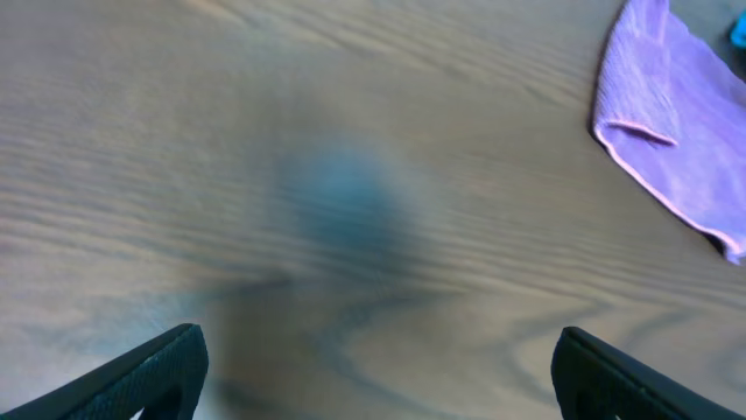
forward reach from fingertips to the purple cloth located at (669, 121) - 29.2cm.
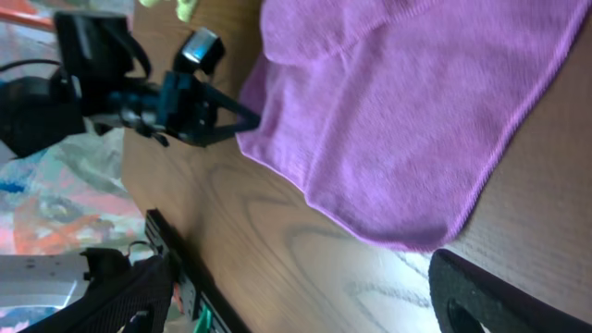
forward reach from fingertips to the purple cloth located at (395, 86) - 17.4cm.
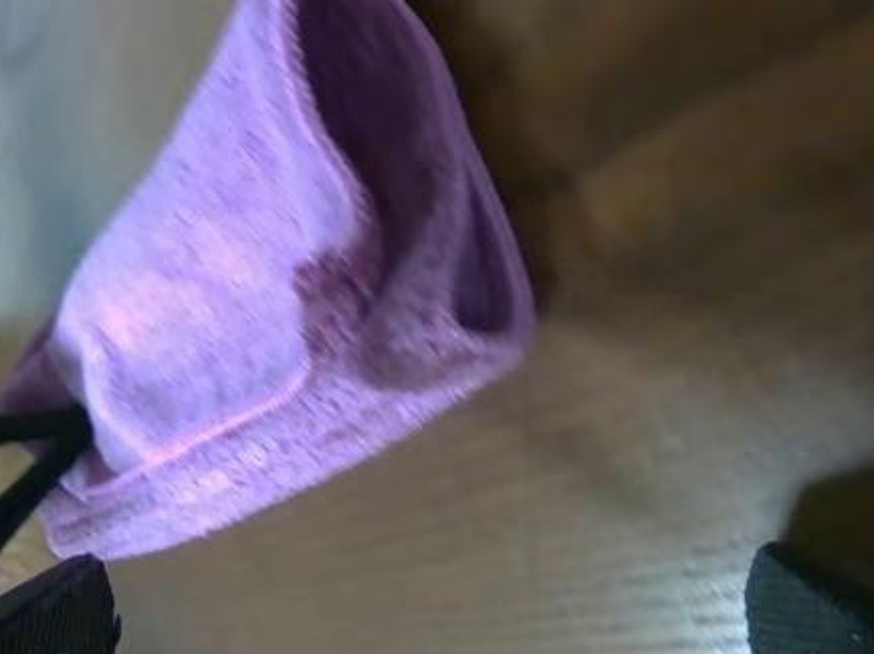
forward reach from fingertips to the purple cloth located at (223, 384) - 9.3cm.
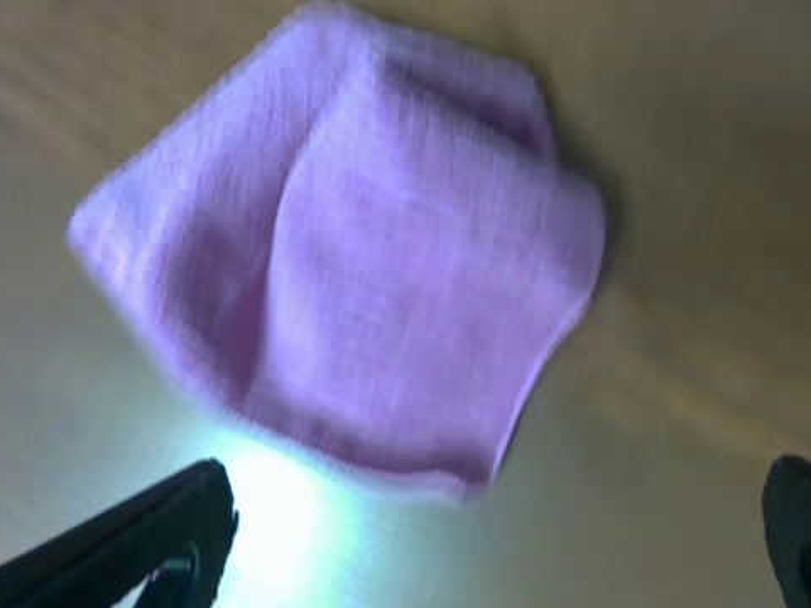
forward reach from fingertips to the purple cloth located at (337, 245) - 15.0cm.
